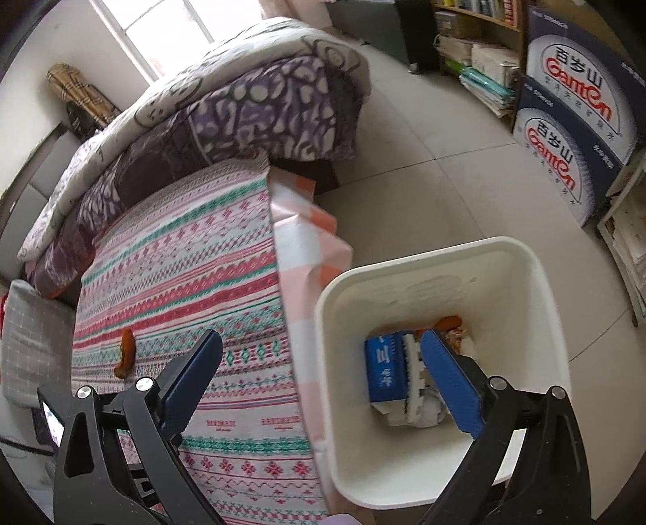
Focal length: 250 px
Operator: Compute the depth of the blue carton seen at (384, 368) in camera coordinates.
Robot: Approximately 13.9 in.
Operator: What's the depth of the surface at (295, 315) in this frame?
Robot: Approximately 9.1 in.
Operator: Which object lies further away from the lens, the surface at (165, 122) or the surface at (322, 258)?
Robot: The surface at (165, 122).
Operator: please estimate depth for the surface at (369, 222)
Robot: Approximately 22.8 in.
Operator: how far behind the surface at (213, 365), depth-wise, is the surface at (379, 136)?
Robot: Approximately 23.9 in.
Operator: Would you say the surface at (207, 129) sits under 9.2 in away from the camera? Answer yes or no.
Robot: No.
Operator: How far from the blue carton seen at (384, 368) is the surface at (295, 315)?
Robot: Approximately 8.1 in.
